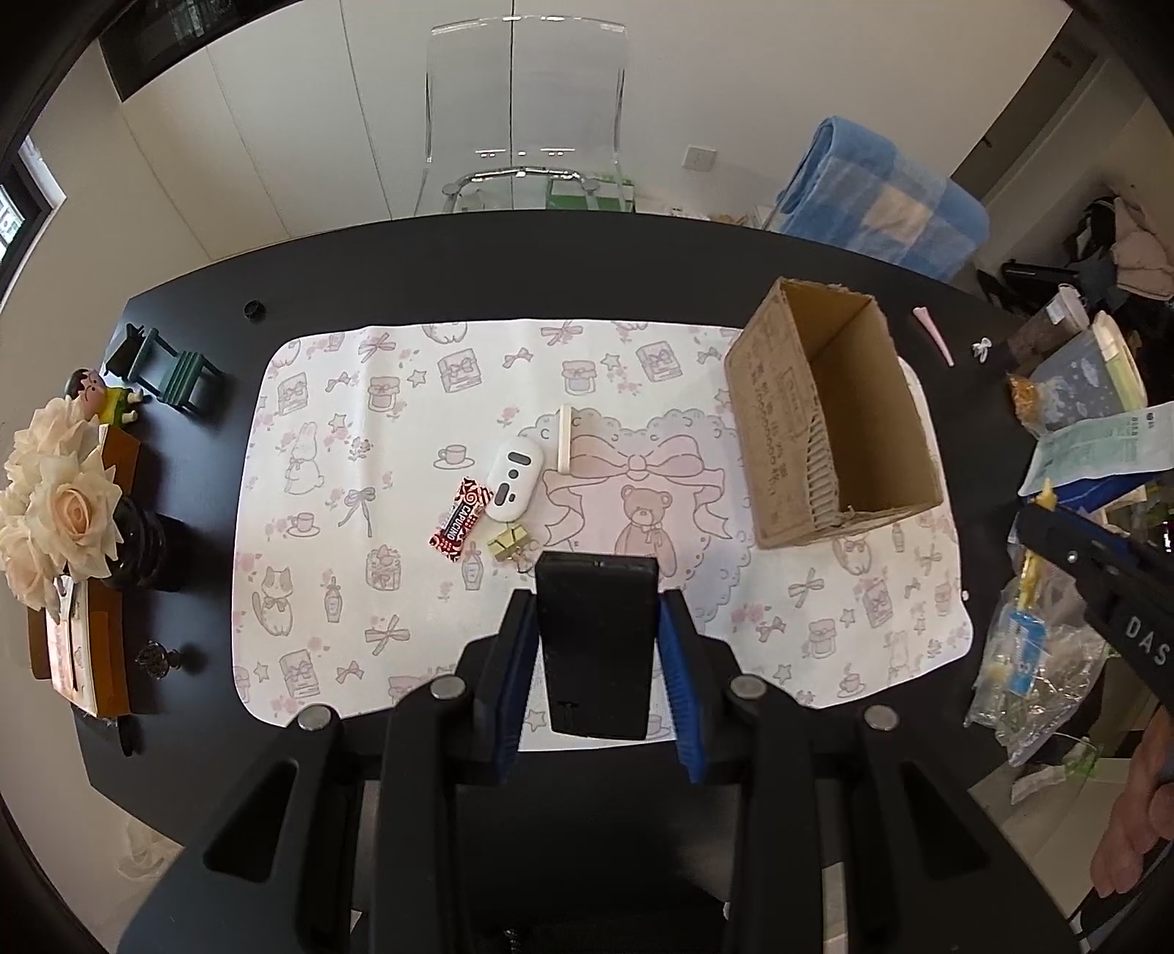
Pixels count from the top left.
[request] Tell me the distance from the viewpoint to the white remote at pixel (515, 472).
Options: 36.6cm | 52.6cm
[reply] 36.6cm
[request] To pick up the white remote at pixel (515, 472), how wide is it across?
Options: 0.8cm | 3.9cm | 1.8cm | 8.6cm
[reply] 3.9cm
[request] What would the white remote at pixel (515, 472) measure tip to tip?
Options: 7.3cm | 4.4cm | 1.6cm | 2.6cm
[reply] 7.3cm
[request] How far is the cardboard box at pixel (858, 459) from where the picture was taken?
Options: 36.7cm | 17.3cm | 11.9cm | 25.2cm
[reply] 36.7cm
